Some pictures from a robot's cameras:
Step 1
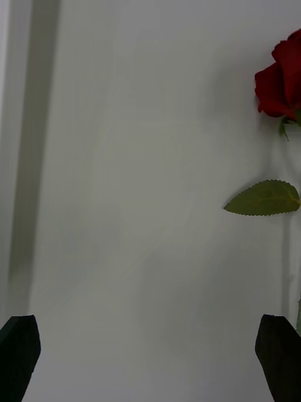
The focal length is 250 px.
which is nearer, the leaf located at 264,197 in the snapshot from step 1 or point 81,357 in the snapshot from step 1 leaf located at 264,197 in the snapshot from step 1
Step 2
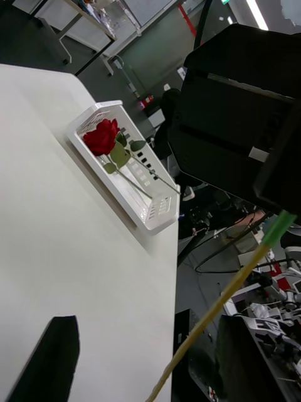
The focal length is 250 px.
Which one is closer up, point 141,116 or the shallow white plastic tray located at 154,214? shallow white plastic tray located at 154,214
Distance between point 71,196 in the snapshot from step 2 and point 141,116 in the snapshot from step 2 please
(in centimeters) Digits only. 492.2
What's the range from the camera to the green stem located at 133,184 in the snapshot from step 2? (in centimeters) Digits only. 82.8
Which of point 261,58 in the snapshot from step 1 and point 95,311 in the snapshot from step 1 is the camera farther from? point 95,311 in the snapshot from step 1
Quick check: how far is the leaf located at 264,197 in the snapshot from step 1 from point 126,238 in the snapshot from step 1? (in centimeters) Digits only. 12.5
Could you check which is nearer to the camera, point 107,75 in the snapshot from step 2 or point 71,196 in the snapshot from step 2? point 71,196 in the snapshot from step 2
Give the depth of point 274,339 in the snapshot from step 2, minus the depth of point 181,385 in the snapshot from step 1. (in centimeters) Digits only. 111.0
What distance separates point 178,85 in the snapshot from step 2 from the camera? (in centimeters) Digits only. 542.5
